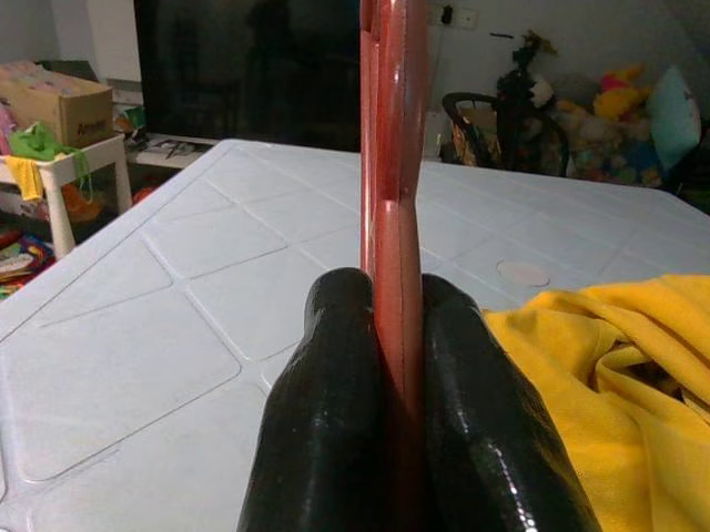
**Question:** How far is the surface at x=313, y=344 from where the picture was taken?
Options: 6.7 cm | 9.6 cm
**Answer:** 6.7 cm

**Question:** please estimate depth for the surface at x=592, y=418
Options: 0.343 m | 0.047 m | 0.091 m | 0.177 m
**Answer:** 0.177 m

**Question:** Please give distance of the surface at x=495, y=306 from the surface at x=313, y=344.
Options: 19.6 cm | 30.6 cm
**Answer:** 30.6 cm

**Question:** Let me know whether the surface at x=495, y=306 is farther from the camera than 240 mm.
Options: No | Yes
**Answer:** Yes

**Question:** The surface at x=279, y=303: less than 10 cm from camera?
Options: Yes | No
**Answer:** No

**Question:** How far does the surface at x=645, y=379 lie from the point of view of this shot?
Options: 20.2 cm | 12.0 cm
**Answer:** 20.2 cm

